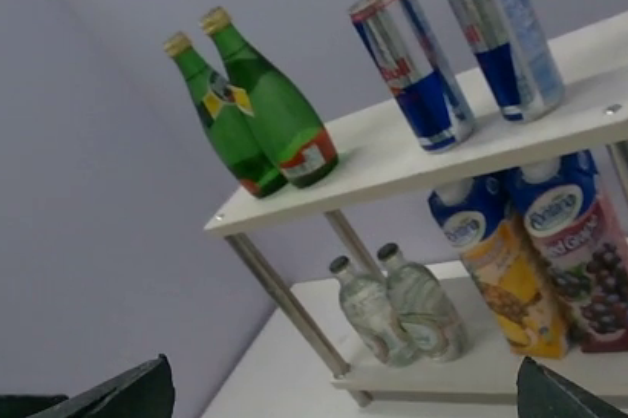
Quick one: is the can at pixel (389,22) leftward of the tool tip? Yes or no? Answer: no
Ignoring left-right and up-down, how far ahead of the fingers along the tool axis is the can at pixel (389,22), in centimetres? Just the number. Answer: 37.1
